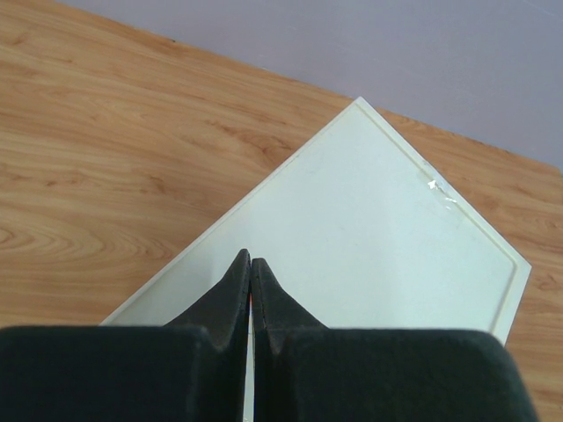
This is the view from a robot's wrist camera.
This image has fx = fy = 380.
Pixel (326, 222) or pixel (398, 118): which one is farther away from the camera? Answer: Pixel (398, 118).
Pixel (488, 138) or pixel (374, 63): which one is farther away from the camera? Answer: Pixel (488, 138).
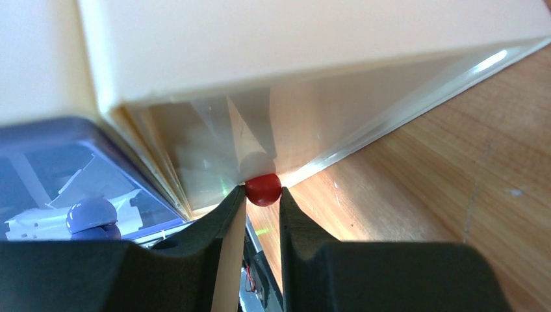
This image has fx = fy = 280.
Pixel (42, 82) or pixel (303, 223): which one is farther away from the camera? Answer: Pixel (303, 223).
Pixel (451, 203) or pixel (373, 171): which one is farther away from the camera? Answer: Pixel (373, 171).
